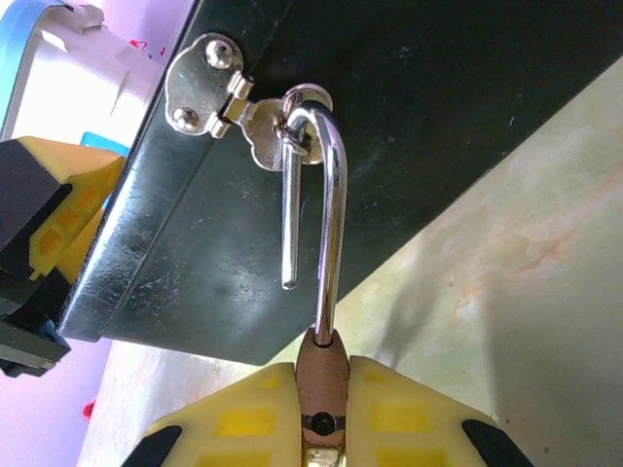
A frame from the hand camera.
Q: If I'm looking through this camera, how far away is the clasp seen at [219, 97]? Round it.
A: Roughly 8 centimetres.
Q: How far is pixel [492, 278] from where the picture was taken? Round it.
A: 10 centimetres.
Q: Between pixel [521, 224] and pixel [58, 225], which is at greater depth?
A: It would be pixel [58, 225].
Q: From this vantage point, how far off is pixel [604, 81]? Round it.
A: It's about 9 centimetres away.
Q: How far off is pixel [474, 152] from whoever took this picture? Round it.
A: Looks like 10 centimetres.
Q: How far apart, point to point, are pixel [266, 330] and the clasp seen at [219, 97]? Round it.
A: Straight line: 10 centimetres.
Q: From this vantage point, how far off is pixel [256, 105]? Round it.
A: Pixel [256, 105] sits about 8 centimetres away.
